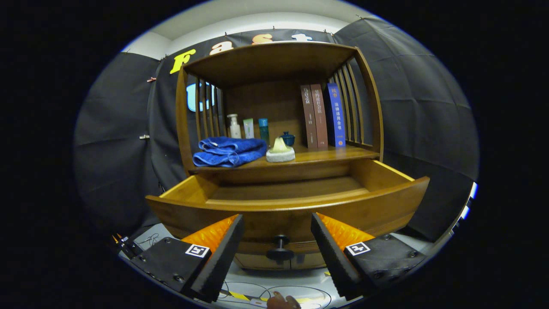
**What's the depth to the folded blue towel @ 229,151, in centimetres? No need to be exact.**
It's roughly 36 centimetres from the lens.

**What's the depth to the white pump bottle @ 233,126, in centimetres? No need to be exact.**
It's roughly 55 centimetres from the lens.

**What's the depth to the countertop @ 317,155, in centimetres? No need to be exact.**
It's roughly 37 centimetres from the lens.

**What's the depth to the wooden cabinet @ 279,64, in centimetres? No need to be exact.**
It's roughly 40 centimetres from the lens.

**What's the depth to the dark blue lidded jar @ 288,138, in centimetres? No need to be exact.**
It's roughly 53 centimetres from the lens.

